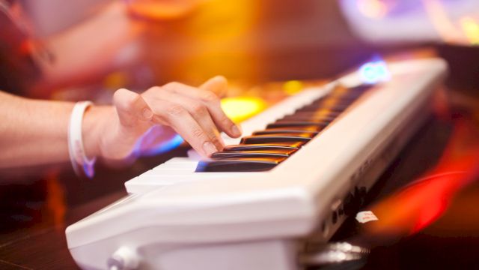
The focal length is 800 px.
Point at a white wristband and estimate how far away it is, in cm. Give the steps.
Pixel: (78, 142)
Edges: (76, 103), (81, 175)
Apparent size = sqrt((81 - 76)^2 + (175 - 103)^2) = 72 px
True size: about 7.7 cm
Depth = focal length * true size / apparent size = 800 * 7.7 / 72 = 85.6 cm
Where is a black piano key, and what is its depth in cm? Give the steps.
Pixel: (239, 165)
Edges: (196, 167), (285, 158)
Apparent size = sqrt((285 - 196)^2 + (167 - 158)^2) = 89 px
True size: about 7.2 cm
Depth = focal length * true size / apparent size = 800 * 7.2 / 89 = 64.7 cm
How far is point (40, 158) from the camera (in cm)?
87.1
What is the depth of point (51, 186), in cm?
92.7
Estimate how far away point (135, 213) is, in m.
0.574
